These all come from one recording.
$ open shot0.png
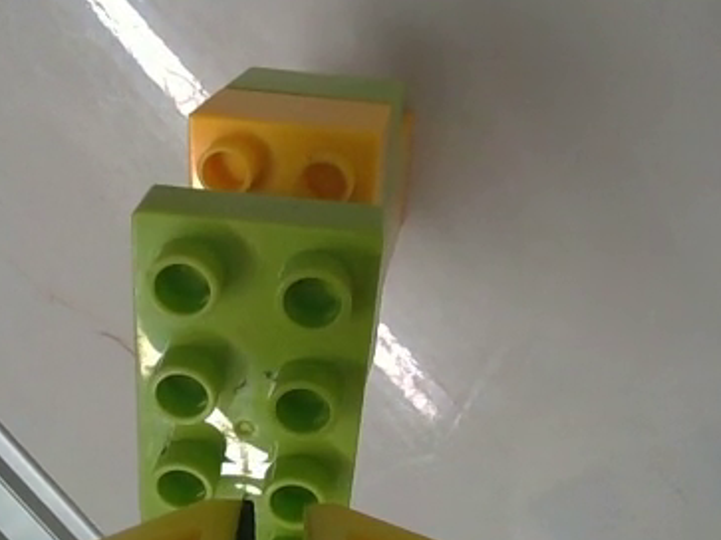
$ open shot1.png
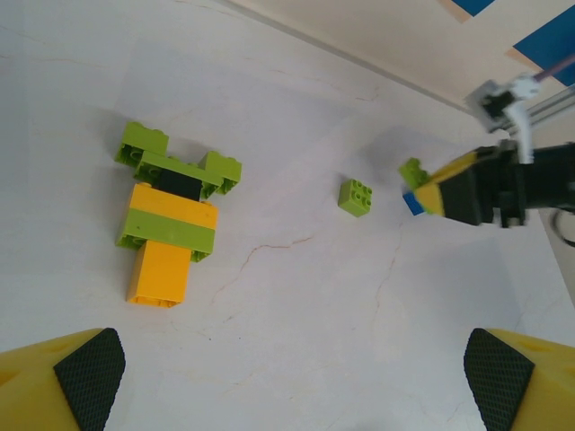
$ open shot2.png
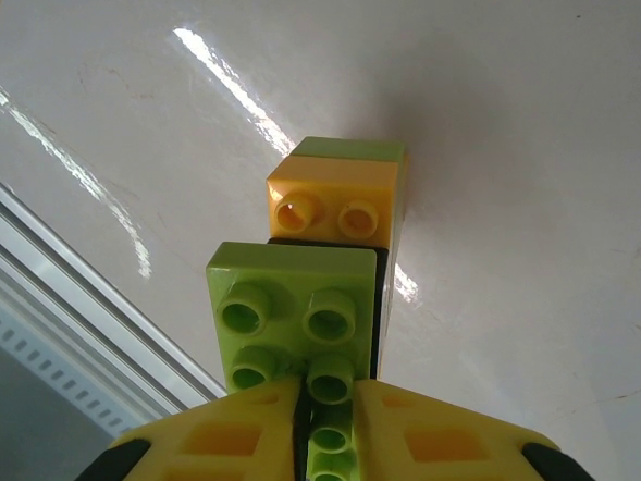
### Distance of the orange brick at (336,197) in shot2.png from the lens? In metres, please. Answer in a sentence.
In camera coordinates, the orange brick at (336,197) in shot2.png has a depth of 0.101 m.

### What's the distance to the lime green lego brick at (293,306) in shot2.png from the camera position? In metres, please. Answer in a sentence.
The lime green lego brick at (293,306) in shot2.png appears at a camera distance of 0.086 m.

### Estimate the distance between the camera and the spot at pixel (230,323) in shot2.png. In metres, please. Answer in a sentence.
From the look of it, the spot at pixel (230,323) in shot2.png is 0.086 m from the camera.

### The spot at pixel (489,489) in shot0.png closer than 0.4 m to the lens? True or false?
True

